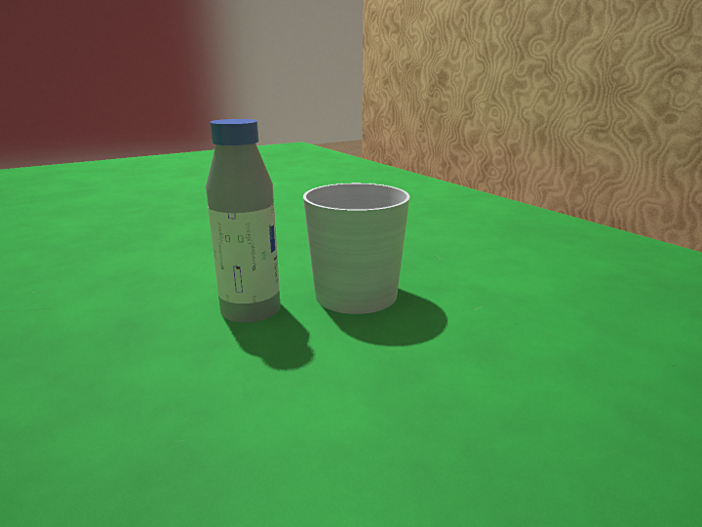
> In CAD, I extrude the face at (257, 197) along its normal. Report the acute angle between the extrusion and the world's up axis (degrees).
90 degrees
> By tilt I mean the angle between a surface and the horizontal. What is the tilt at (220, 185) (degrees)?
71 degrees
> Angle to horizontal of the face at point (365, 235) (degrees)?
85 degrees
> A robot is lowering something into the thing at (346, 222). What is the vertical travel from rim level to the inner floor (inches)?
3 inches
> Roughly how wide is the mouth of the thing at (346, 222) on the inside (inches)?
3 inches
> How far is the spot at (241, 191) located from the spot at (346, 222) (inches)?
3 inches
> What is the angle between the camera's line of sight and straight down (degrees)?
67 degrees
